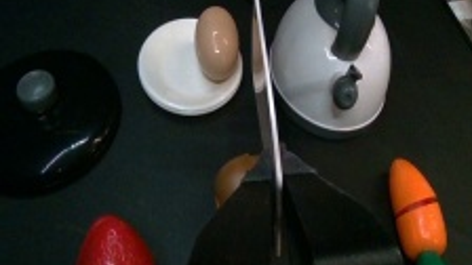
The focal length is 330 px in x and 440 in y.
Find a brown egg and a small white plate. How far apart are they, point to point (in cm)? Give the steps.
Brown egg: pixel (218, 41), depth ≈ 32.7 cm
Small white plate: pixel (169, 76), depth ≈ 34.1 cm
Difference in the image plane ≈ 5.8 cm
Depth difference = 34.1 - 32.7 = 1.4 cm
Distance = √(difference in the image plane² + depth difference²) = √(5.8² + 1.4²) = 6.0 cm
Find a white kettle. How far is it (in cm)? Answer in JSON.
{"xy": [338, 62], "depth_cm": 30.4}
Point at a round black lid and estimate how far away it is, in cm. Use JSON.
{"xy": [47, 114], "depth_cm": 28.2}
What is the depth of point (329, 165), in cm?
32.6
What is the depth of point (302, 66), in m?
0.32
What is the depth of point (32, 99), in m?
0.27
